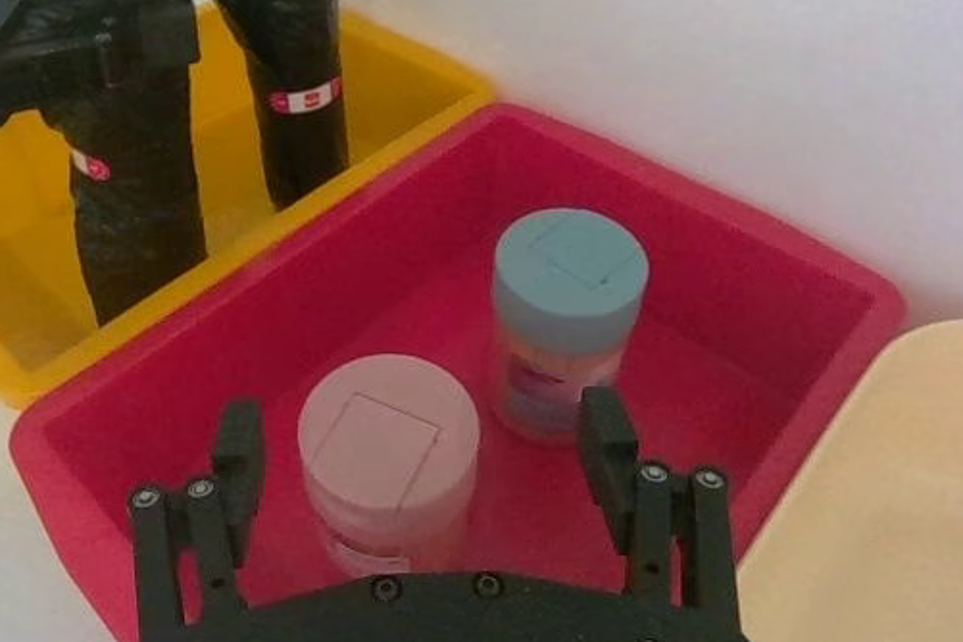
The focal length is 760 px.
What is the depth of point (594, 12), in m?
0.296
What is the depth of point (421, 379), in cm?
21.3
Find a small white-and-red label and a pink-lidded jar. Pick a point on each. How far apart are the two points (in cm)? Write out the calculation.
Small white-and-red label: at (287, 102), depth ≈ 32.7 cm
Pink-lidded jar: at (391, 431), depth ≈ 20.2 cm
Gap in the image plane ≈ 12.0 cm
Depth gap = 32.7 - 20.2 = 12.5 cm
Straight-line distance = sqrt(gap in the image plane^2 + depth gap^2) = sqrt(12.0^2 + 12.5^2) = 17.3 cm
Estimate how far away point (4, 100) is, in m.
0.217
